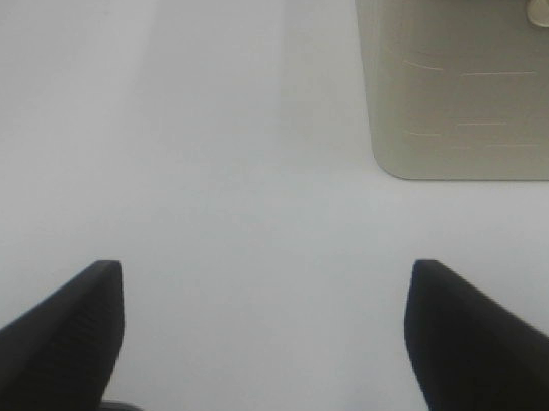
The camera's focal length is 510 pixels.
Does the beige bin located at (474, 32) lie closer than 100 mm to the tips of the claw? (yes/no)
no

